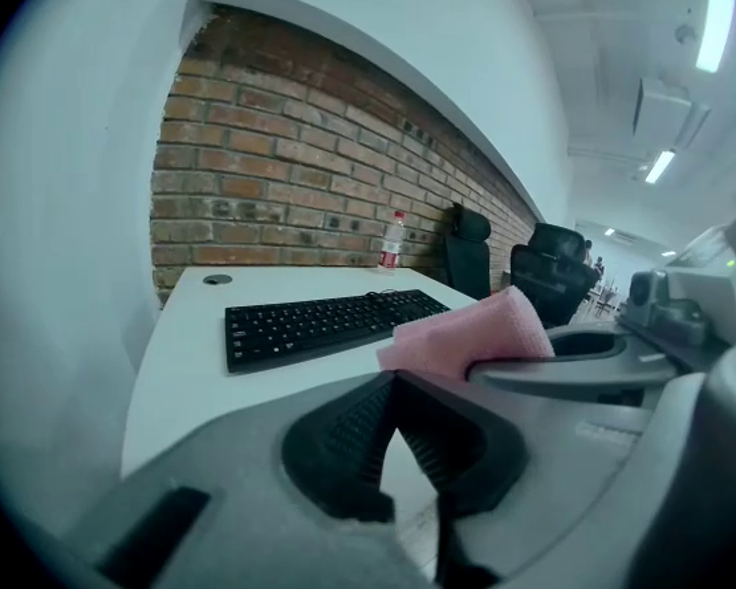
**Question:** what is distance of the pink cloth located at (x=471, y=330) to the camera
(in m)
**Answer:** Around 0.098 metres.

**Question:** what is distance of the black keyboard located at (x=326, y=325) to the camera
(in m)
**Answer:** Around 0.306 metres.

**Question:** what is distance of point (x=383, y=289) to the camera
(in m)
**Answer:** Around 0.567 metres.

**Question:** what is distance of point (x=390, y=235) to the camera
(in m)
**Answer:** Around 0.636 metres.

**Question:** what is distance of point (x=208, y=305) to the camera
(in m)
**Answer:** Around 0.320 metres.

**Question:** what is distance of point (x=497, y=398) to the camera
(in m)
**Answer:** Around 0.062 metres.

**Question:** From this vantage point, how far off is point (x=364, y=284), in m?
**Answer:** Roughly 0.577 metres from the viewpoint.

